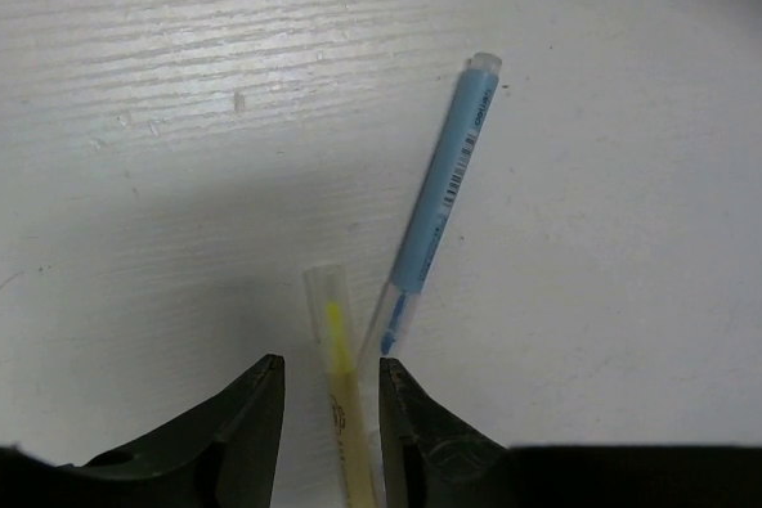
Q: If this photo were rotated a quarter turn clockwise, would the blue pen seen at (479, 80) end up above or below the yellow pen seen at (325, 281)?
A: below
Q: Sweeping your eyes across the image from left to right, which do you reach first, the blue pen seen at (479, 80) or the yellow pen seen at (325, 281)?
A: the yellow pen
